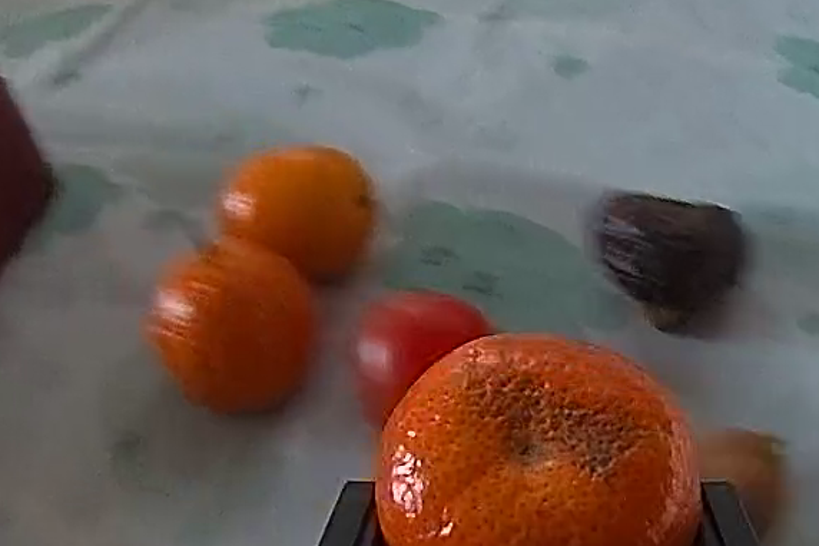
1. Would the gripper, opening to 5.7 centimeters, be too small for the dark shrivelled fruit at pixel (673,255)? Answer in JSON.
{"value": false}
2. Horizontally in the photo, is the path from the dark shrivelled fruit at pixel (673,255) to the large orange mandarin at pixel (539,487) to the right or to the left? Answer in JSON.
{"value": "left"}
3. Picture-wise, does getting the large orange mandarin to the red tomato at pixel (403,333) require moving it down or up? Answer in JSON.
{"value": "up"}
